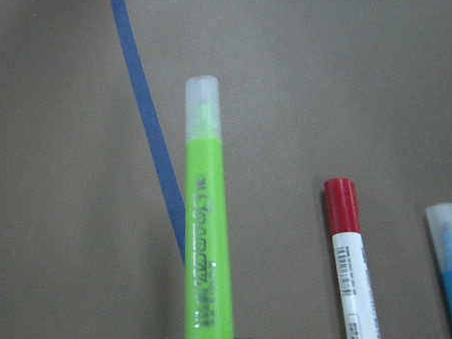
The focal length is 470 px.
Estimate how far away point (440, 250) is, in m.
0.249
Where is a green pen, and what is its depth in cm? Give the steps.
Pixel: (208, 279)
Endpoints: (186, 216), (225, 216)
Size in pixels = 225 - 186 = 39 px
Actual size: about 1.4 cm
Distance from the camera = focal length * actual size / size in pixels = 470 * 1.4 / 39 = 16.9 cm
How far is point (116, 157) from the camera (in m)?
0.283
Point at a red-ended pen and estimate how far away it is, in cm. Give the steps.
Pixel: (355, 289)
Endpoints: (336, 271), (366, 266)
Size in pixels = sqrt((366 - 336)^2 + (271 - 266)^2) = 30 px
Actual size: about 1.5 cm
Distance from the camera = focal length * actual size / size in pixels = 470 * 1.5 / 30 = 23.5 cm
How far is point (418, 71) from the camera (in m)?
0.318
